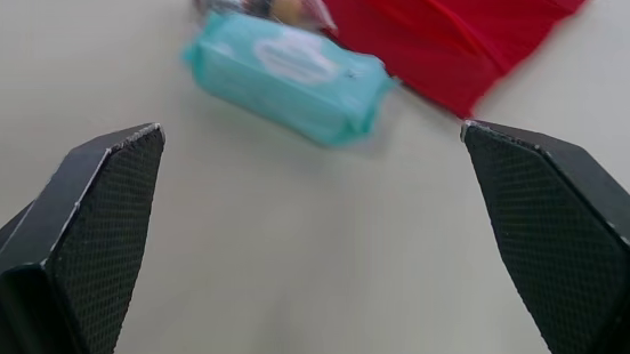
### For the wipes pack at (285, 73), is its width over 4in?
no

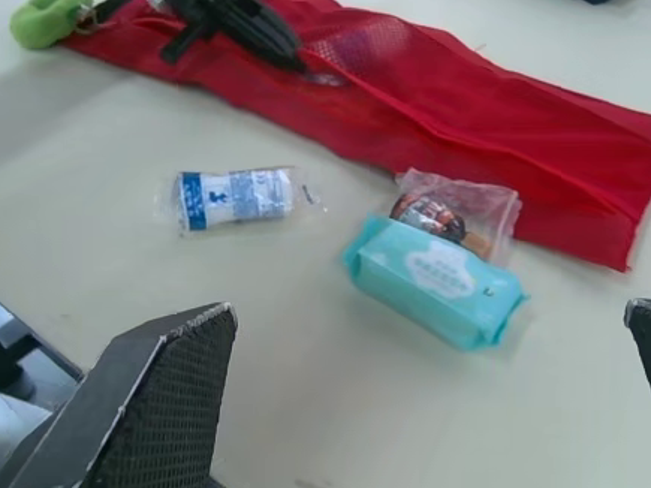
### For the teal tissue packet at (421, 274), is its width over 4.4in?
no

